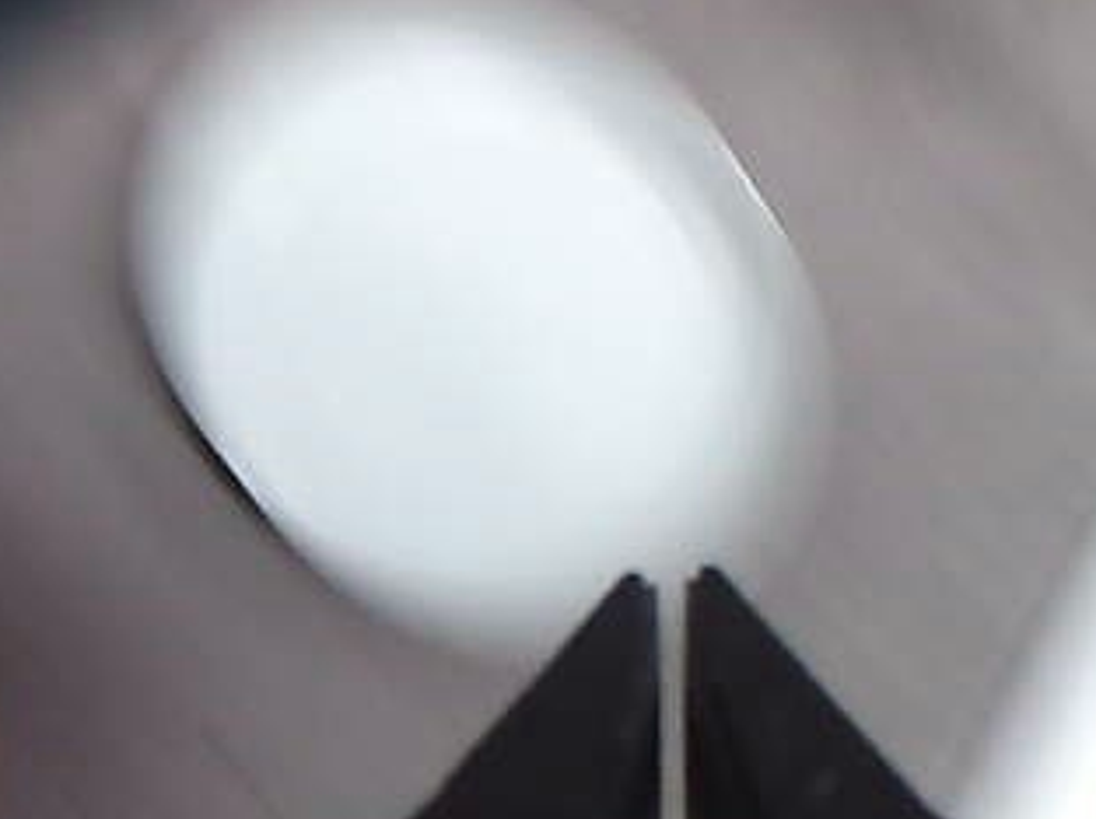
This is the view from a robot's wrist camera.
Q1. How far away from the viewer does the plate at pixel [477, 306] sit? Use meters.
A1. 0.475 metres

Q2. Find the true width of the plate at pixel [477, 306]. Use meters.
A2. 0.184 metres

